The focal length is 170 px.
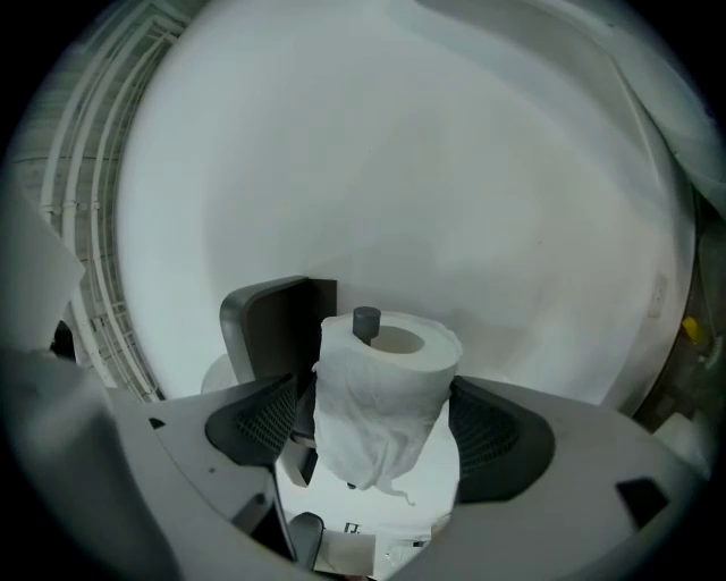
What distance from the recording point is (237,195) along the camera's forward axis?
0.162 m

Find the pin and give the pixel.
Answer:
(366, 320)

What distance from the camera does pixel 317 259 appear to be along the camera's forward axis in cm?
16.9

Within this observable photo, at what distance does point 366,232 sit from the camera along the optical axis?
0.154 meters

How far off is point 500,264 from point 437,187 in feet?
0.312

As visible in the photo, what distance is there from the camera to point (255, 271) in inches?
7.24

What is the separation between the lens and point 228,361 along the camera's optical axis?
167 mm

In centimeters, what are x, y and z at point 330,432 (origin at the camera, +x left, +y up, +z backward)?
(2.0, -7.6, -7.7)

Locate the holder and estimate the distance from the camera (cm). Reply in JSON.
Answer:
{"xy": [269, 328], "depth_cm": 11.2}

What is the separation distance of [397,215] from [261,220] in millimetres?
148

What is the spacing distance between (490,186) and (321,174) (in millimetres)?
162

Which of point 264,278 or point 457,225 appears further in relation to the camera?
point 264,278

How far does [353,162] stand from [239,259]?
0.566 feet

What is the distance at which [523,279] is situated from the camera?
139 millimetres

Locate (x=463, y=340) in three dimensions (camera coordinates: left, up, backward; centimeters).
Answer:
(-10.3, -5.1, -16.4)

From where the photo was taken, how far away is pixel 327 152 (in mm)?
138

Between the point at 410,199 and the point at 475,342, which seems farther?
the point at 475,342

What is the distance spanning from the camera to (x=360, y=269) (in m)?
0.165
